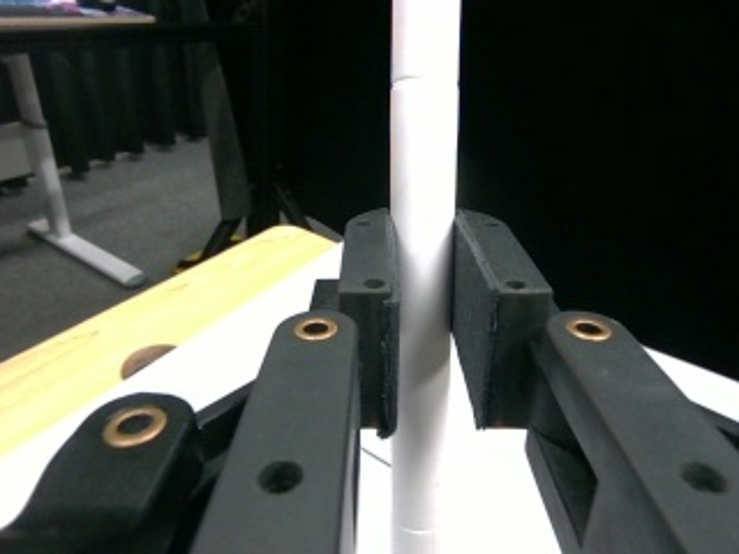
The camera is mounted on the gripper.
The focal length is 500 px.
Query: Which has the larger distance to the camera, the surface at [3, 370] or the surface at [162, 268]? Reply in plain English.
Result: Of the surface at [3, 370] and the surface at [162, 268], the one farther from the camera is the surface at [162, 268].
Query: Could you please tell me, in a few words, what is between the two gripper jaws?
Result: A white cylindrical tube.
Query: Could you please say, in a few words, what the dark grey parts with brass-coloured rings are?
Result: Parts of a robotic gripper.
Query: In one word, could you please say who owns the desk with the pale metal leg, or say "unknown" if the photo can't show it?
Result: Unknown
Query: Which is nearer in depth, the surface at [603, 213] or the stick at [426, 231]? Reply in plain English.
Result: Of the surface at [603, 213] and the stick at [426, 231], the shallower in depth is the stick at [426, 231].
Query: Could you work out the distance between the stick at [426, 231] and the surface at [162, 268]? Reply in plain English.
Result: The distance of the stick at [426, 231] from the surface at [162, 268] is about 1626 mm.
